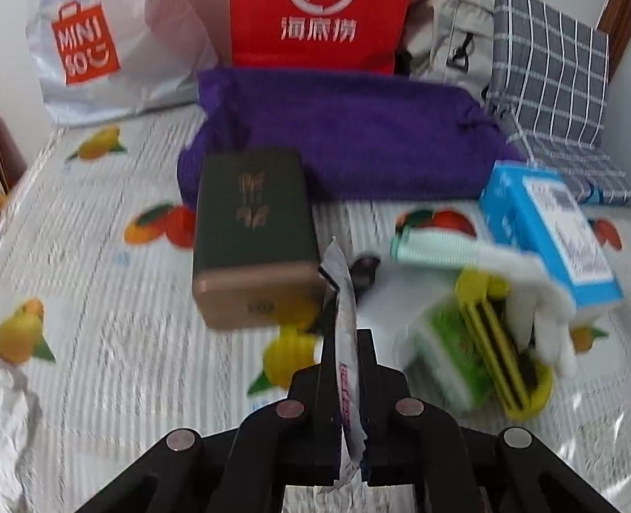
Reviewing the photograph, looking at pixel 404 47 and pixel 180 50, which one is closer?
pixel 180 50

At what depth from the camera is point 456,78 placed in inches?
16.74

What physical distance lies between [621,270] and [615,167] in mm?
217

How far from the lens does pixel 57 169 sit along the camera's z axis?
32.6cm

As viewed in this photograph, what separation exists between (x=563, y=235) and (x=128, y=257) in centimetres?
37.3

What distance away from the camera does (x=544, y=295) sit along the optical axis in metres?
0.194

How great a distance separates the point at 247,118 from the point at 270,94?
54 millimetres

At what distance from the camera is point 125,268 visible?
262 mm

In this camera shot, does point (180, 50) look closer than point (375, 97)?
Yes

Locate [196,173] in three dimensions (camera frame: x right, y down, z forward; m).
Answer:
(-0.100, -0.069, 0.274)

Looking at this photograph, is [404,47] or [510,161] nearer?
[510,161]

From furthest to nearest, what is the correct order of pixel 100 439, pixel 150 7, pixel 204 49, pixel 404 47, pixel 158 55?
pixel 404 47 → pixel 204 49 → pixel 158 55 → pixel 150 7 → pixel 100 439

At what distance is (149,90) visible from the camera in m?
0.355

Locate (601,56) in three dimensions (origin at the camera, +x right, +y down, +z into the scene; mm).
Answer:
(468, -335, 357)

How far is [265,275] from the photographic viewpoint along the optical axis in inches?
7.80

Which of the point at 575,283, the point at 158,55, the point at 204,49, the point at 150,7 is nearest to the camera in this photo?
the point at 575,283

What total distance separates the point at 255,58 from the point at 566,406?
522mm

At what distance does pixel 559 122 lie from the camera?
1.344ft

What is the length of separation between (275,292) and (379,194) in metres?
0.156

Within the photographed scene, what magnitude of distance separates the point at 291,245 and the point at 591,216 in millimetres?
400

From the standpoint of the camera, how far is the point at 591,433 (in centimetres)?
19.4

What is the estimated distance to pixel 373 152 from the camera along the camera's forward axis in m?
0.361

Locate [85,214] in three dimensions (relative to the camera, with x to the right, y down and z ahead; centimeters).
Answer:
(-23.2, -4.0, 29.2)
